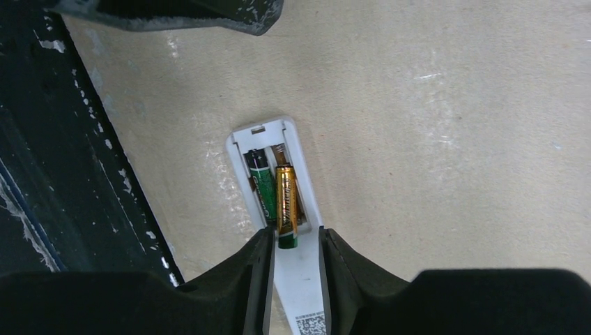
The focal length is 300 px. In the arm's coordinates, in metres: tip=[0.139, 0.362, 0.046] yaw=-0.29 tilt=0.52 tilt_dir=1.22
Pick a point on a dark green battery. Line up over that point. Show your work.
Dark green battery: pixel (265, 186)
Spot straight below the gripper: (296, 218)
Error right in the image ≈ -0.015 m
Error up in the image ≈ 0.015 m
Image right, in the arm's axes = (cos(yaw), sin(yaw)) = (cos(-0.29), sin(-0.29)) = (0.958, -0.286)
Image up, in the arm's axes = (-sin(yaw), cos(yaw)) = (0.286, 0.958)
Move = error right × image right + error up × image up = -0.015 × (0.958, -0.286) + 0.015 × (0.286, 0.958) = (-0.010, 0.019) m
New position = tip + move = (0.139, 0.362) + (-0.010, 0.019) = (0.129, 0.381) m
Length of the move = √((-0.010)² + 0.019²) = 0.021 m
Lined up already (within 0.02 m)? 0.021 ≥ 0.02, so no
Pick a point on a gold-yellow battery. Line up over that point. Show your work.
Gold-yellow battery: pixel (286, 172)
Spot straight below the gripper: (296, 218)
Error right in the image ≈ -0.005 m
Error up in the image ≈ 0.024 m
Image right, in the arm's axes = (cos(yaw), sin(yaw)) = (cos(-0.29), sin(-0.29)) = (0.958, -0.286)
Image up, in the arm's axes = (-sin(yaw), cos(yaw)) = (0.286, 0.958)
Move = error right × image right + error up × image up = -0.005 × (0.958, -0.286) + 0.024 × (0.286, 0.958) = (0.002, 0.024) m
New position = tip + move = (0.139, 0.362) + (0.002, 0.024) = (0.141, 0.386) m
Length of the move = √(0.002² + 0.024²) = 0.024 m
Lined up already (within 0.02 m)? 0.024 ≥ 0.02, so no
